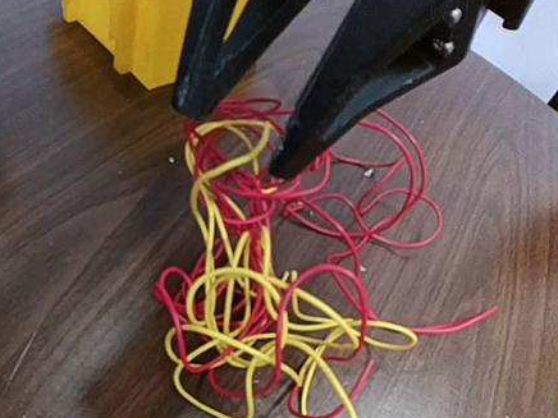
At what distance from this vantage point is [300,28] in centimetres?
38.7

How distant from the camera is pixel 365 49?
94 mm

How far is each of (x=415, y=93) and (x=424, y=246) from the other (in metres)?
0.178

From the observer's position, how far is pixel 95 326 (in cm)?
16.2

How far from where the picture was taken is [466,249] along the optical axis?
0.258m

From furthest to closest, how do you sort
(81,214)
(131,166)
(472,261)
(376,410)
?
(472,261) → (131,166) → (81,214) → (376,410)

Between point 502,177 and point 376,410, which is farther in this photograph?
point 502,177

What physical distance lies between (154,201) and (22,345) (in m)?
0.097

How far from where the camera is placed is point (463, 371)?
7.88 inches

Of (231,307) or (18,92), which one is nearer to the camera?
(231,307)

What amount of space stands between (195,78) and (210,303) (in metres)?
0.087

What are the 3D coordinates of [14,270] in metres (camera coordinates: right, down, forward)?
(-0.118, 0.026, 0.166)

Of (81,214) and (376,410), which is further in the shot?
(81,214)

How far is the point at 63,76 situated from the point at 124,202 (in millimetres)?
121

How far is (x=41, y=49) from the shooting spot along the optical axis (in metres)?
0.270

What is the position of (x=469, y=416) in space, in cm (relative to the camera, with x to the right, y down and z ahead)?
(9.7, 10.1, 18.4)

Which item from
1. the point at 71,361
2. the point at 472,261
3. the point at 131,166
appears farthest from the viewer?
the point at 472,261

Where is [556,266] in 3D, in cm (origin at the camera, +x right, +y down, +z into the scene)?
(21.1, 3.9, 28.0)

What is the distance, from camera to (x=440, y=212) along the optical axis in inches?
10.72

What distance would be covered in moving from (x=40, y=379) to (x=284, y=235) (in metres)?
0.136

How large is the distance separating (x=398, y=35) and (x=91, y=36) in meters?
0.281

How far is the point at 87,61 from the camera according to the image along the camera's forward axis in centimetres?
27.2

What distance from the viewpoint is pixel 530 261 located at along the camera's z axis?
0.273m
